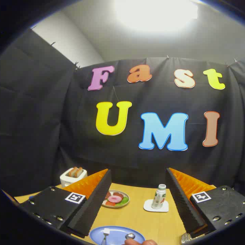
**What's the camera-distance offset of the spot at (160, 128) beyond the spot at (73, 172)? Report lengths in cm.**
12.4

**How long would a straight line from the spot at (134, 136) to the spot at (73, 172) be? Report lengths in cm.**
50.0

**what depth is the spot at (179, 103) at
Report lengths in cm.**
69.1

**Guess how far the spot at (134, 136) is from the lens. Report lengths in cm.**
77.7

